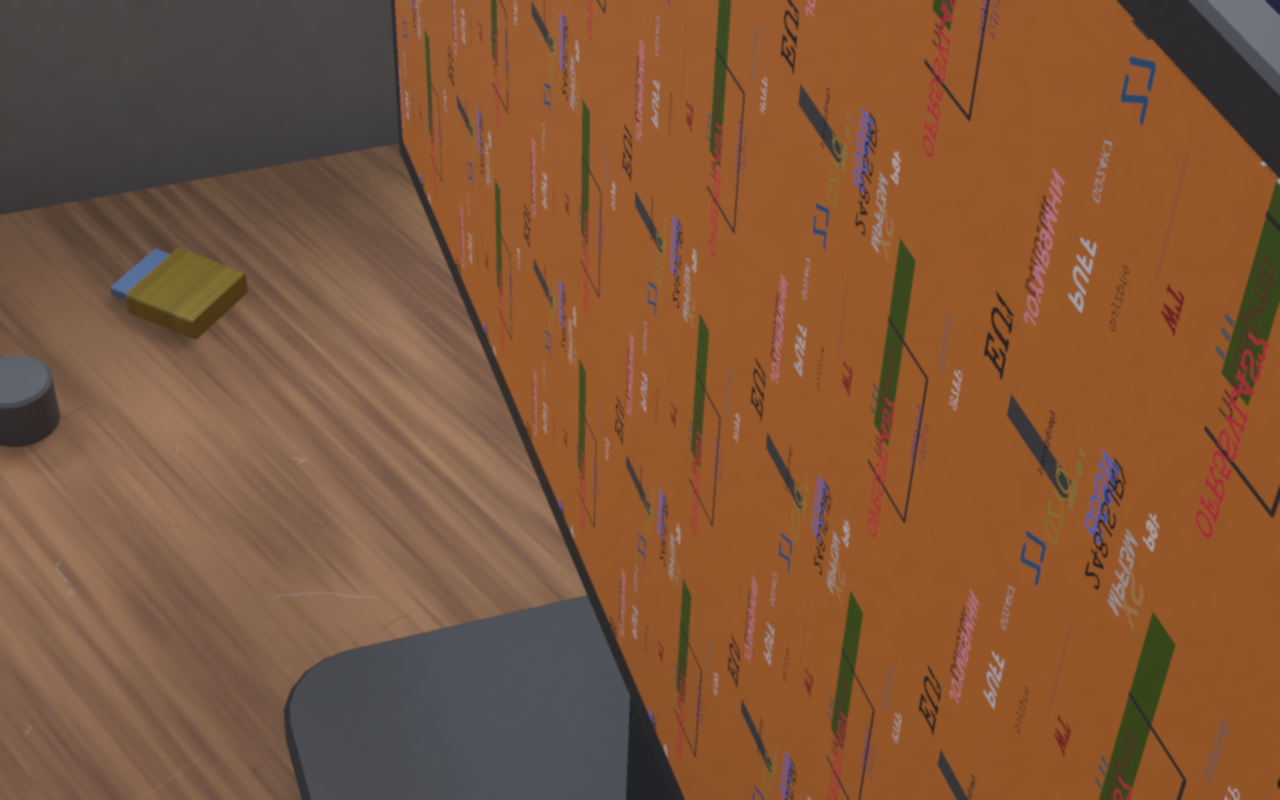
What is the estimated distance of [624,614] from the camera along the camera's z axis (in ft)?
1.77

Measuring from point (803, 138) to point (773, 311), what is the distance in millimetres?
42

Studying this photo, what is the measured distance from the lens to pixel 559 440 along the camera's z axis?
0.57 metres

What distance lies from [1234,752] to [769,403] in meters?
0.15

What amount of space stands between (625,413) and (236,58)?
0.39 m

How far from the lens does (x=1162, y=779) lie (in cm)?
27.1

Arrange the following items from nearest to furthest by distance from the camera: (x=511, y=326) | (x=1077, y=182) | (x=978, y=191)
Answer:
1. (x=1077, y=182)
2. (x=978, y=191)
3. (x=511, y=326)

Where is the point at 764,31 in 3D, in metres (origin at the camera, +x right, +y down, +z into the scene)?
(0.021, -0.062, 0.356)

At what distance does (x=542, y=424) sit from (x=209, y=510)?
18.4 cm

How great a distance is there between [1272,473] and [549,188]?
0.31 m

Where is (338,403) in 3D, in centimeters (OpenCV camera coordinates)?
(-10.9, 0.1, 76.7)

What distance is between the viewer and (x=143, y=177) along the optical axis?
85.3 centimetres

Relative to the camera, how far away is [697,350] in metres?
0.43

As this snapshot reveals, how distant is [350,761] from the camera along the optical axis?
2.089ft

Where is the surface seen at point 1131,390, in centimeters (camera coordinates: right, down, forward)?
(6.0, -0.1, 25.8)

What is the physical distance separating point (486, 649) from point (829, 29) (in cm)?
37.6

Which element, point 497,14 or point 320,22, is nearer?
point 497,14

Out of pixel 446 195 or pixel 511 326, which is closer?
pixel 511 326

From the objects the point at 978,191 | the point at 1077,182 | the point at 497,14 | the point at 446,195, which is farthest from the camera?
the point at 446,195

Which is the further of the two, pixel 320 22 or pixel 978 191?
pixel 320 22

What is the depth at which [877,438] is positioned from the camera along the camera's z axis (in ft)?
1.13

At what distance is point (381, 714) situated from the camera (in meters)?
0.65

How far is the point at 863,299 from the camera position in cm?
33.7
